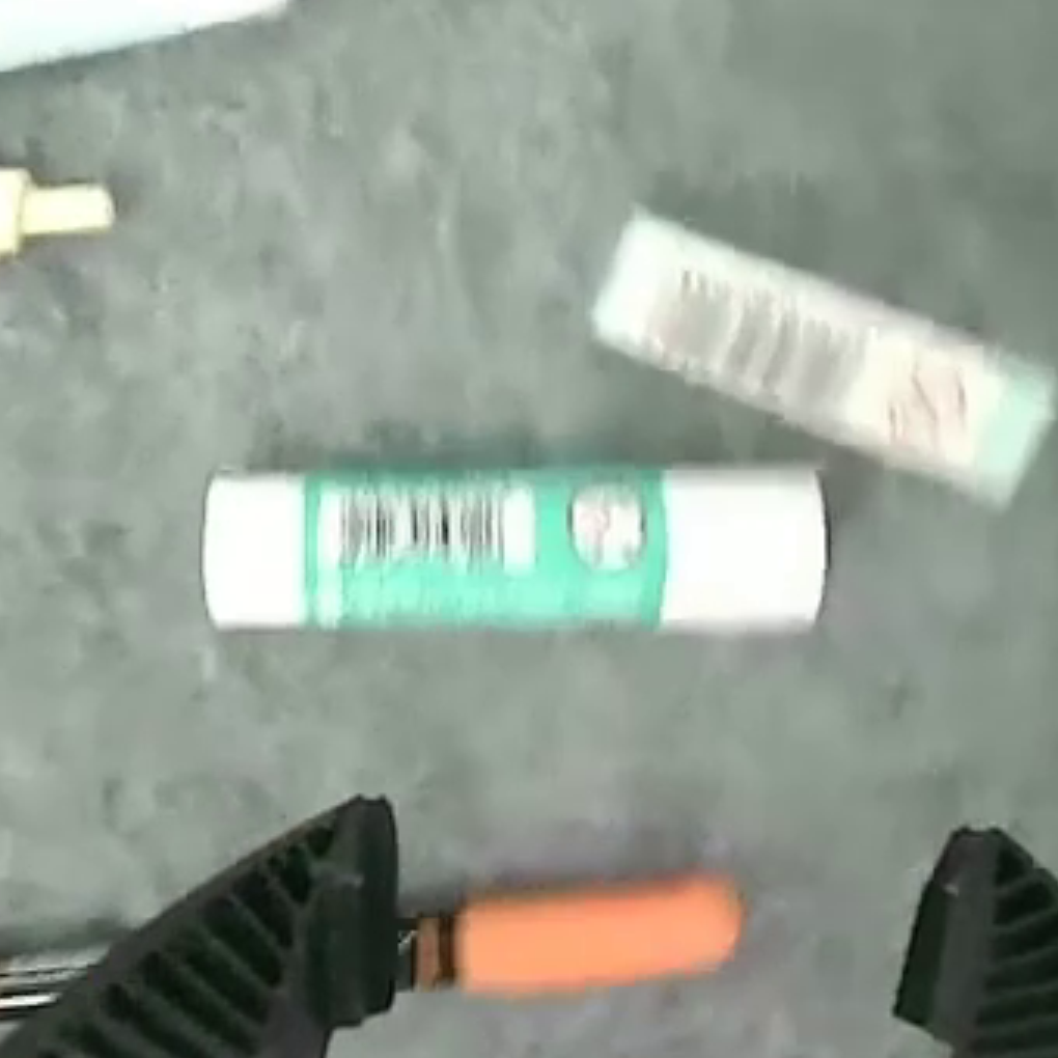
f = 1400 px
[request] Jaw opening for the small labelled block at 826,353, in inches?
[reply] I'd say 0.7 inches.
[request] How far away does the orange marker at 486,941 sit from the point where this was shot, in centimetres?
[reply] 20.5 centimetres from the camera.
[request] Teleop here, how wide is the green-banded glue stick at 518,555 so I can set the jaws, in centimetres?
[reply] Around 2.1 centimetres, I'd say.
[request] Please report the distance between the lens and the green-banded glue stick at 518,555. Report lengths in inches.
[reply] Close to 7.2 inches.
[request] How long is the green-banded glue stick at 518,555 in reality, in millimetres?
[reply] Roughly 83 millimetres.
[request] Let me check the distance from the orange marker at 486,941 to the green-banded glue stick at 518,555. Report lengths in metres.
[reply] Best guess: 0.059 metres.
